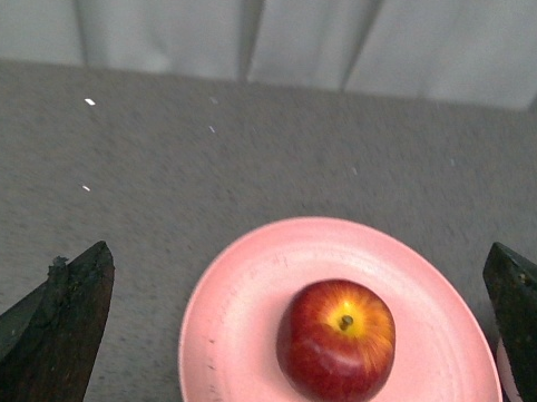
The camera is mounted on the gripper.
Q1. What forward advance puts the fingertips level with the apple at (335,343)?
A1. About 0.100 meters along the axis.

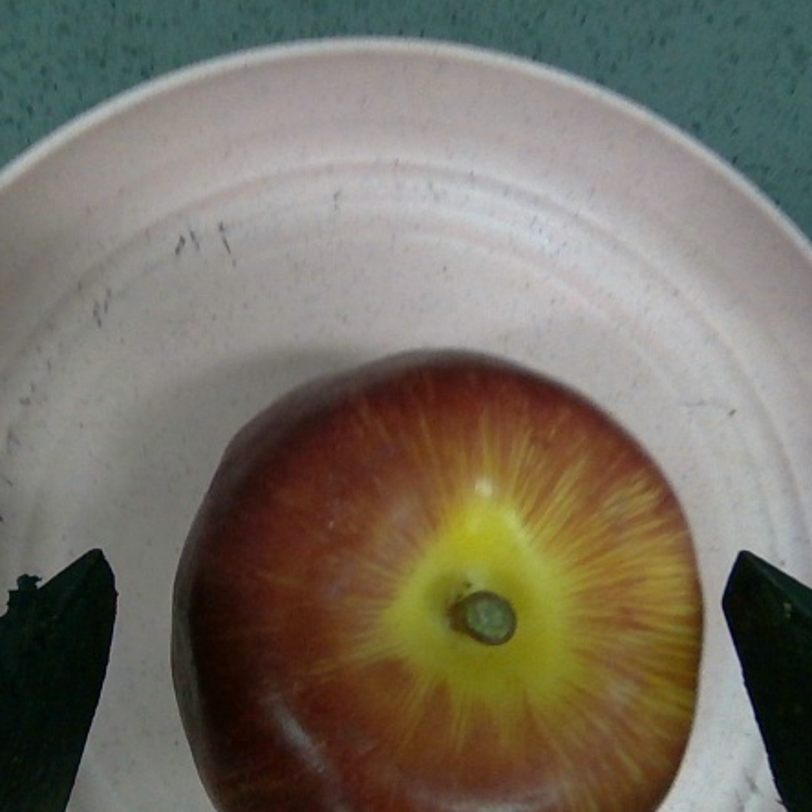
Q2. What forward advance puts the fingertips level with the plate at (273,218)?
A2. About 0.082 meters along the axis.

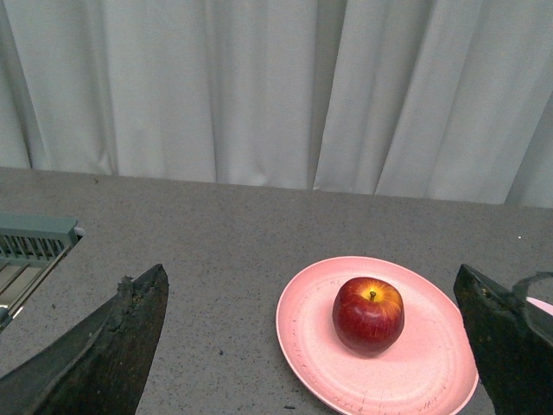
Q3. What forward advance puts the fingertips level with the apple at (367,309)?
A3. About 0.180 meters along the axis.

